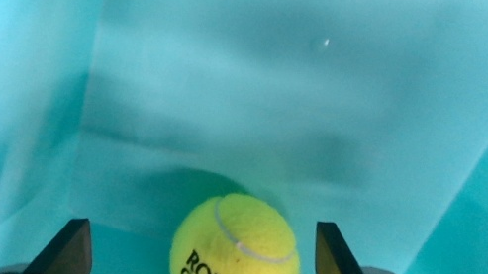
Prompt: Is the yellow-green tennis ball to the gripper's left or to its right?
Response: right

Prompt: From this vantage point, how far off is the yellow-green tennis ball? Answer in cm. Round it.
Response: 18 centimeters

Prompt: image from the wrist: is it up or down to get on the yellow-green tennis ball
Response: down

